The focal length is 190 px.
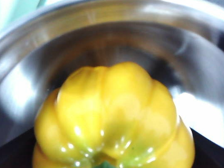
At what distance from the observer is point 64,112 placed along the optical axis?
0.234 ft

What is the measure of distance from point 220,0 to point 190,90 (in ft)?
0.382

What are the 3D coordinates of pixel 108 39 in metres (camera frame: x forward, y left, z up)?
(0.122, 0.002, 0.029)

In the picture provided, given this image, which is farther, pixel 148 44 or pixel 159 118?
pixel 148 44

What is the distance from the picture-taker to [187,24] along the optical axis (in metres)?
0.113

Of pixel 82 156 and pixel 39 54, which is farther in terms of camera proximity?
pixel 39 54

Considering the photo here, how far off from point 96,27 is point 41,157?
8.2 cm

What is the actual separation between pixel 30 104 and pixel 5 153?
0.162ft

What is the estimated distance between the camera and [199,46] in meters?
0.119

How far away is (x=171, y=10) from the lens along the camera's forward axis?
0.108 meters

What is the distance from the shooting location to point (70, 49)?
11.9cm

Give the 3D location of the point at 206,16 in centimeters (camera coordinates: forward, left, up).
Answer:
(10.9, -5.4, 3.9)

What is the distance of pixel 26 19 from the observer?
0.113 m

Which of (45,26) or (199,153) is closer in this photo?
(199,153)

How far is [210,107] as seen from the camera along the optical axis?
132 millimetres

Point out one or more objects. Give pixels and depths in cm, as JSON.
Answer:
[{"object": "pumpkin", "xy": [114, 125], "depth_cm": 6.7}]

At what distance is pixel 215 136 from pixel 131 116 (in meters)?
0.095

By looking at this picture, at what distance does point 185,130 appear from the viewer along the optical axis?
0.267ft
